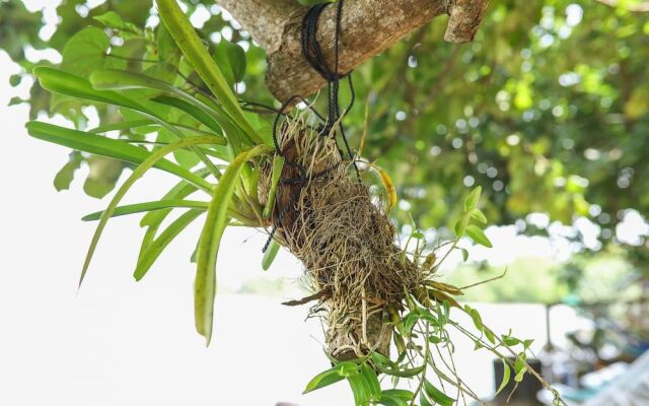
- What's the actual width across the tangled aerial root seen at <339, 243>?
- Around 12.8 centimetres across.
- What's the straight distance from the tangled aerial root seen at <339, 243> over to the long strap-shaped leaf seen at <214, 241>?
- They're about 24.0 centimetres apart.
- Hey, how wide's the long strap-shaped leaf seen at <214, 241>?
- 2.2 centimetres or so.
- Which is the closer of the two, the tangled aerial root seen at <339, 243> or the long strap-shaped leaf seen at <214, 241>?
- the long strap-shaped leaf
- how long is the tangled aerial root seen at <339, 243>
- I'd guess 32.6 centimetres.
